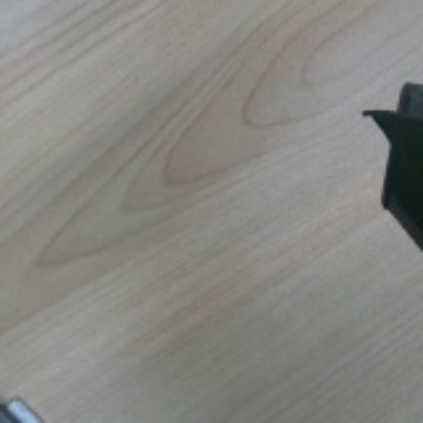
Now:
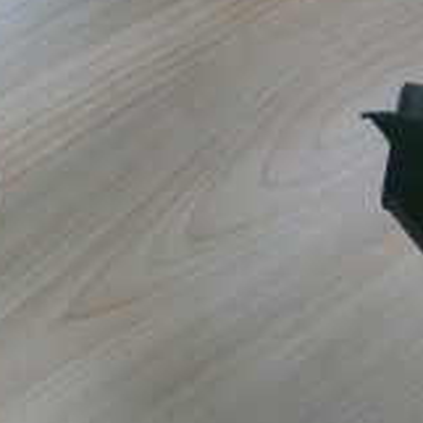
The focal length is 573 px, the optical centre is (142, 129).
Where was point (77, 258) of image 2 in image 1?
[48, 203]
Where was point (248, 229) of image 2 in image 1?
[229, 172]
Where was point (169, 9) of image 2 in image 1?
out of view
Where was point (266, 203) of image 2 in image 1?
[249, 144]
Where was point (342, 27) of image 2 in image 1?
out of view
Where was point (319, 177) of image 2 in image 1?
[306, 115]
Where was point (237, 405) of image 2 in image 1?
[218, 354]
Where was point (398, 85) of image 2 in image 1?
[396, 14]
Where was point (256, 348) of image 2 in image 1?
[237, 295]
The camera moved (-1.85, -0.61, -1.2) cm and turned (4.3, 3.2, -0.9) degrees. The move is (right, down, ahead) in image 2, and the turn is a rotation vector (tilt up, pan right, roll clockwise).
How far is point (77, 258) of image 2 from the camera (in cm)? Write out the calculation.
In image 1: (48, 203)
Lens distortion: small
With the camera's turn undone = (48, 203) rotated by (-4.3, -3.2, 0.9) degrees = (12, 247)
Shift in x = 12 - 77 = -65 px
Pixels from centre = 12 - 142 = -130 px
Depth = (focal length × move right - pixels from centre × move ahead) / shift = (573 × (-1.85) - (-130) × (-1.2)) / (-65) = (-1060.05 - 156) / (-65) = -1216.05 / (-65) = 18.7 cm
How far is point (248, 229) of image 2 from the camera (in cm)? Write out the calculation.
In image 1: (229, 172)
Lens distortion: small
With the camera's turn undone = (229, 172) rotated by (-4.3, -3.2, 0.9) degrees = (196, 216)
Shift in x = 196 - 248 = -52 px
Pixels from centre = 196 - 142 = 54 px
Depth = (focal length × move right - pixels from centre × move ahead) / shift = (573 × (-1.85) - 54 × (-1.2)) / (-52) = (-1060.05 - (-64.8)) / (-52) = -995.25 / (-52) = 19.1 cm
